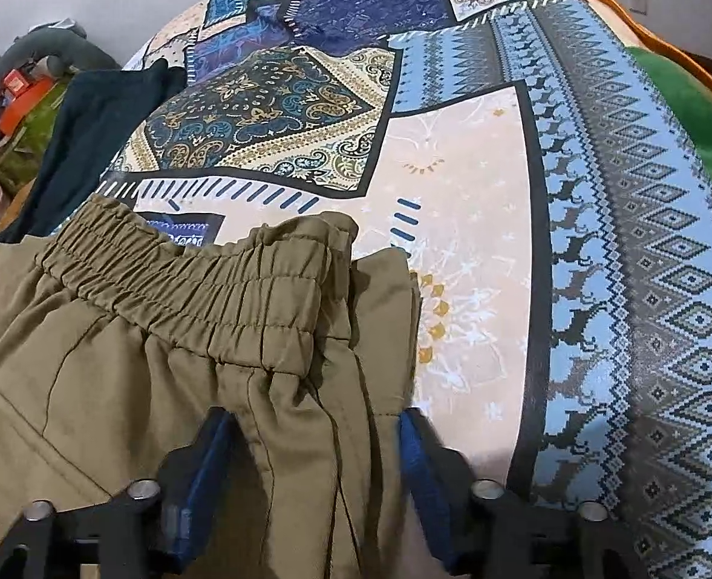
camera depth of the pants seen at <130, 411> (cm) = 10.4
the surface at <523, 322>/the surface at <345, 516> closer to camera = surface at <345, 516>
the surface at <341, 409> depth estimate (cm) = 11.0
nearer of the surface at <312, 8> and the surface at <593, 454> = surface at <593, 454>
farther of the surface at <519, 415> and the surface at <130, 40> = surface at <130, 40>
